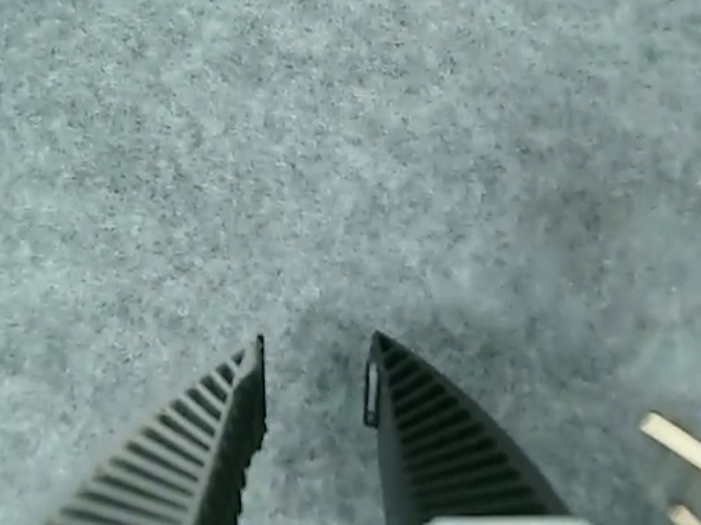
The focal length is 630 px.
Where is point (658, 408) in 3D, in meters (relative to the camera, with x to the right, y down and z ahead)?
(0.075, 0.036, 0.160)

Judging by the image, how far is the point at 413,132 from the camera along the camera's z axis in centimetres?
15.3

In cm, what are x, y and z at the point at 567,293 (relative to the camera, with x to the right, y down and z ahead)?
(5.3, 0.7, 15.7)

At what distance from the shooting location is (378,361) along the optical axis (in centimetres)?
12.1

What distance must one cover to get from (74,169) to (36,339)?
4.1cm

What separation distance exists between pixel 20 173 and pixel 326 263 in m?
0.075

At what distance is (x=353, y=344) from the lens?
0.154 m

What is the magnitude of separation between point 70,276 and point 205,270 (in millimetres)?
32

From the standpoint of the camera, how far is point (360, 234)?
15.3 cm

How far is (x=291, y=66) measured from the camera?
0.150 metres

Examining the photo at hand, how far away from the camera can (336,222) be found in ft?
0.501

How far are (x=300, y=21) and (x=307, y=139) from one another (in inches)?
1.11

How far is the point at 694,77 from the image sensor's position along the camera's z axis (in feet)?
0.520

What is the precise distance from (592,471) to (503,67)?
100mm

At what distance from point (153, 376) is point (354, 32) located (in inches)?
3.75

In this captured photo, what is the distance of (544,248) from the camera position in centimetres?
15.6

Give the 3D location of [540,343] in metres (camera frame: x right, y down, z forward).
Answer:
(0.046, 0.020, 0.157)

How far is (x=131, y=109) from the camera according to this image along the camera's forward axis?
0.148 metres
